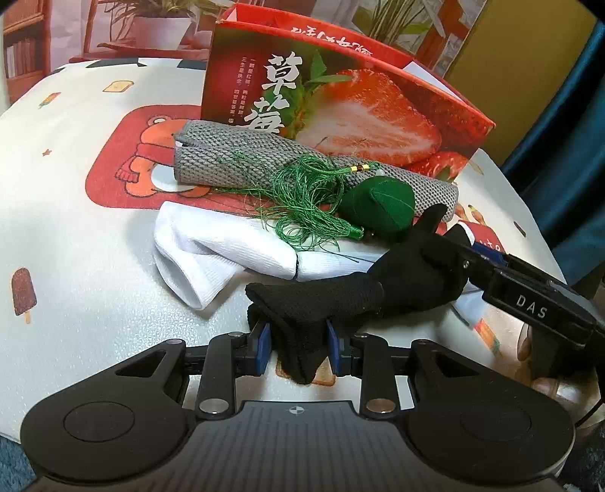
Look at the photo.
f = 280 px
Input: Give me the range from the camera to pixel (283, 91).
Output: 20.8 cm.
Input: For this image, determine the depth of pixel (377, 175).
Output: Roughly 24.0 cm from the viewpoint.
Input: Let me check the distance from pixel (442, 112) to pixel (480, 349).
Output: About 23.2 cm apart.
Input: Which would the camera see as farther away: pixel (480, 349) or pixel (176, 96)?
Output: Pixel (176, 96) sits farther back.
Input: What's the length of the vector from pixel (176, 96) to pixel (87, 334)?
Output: 31.3 cm
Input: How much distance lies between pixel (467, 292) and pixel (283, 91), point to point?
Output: Around 23.4 cm.
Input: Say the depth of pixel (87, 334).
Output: Maybe 13.1 cm.
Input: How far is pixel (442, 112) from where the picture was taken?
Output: Looks like 23.1 cm.
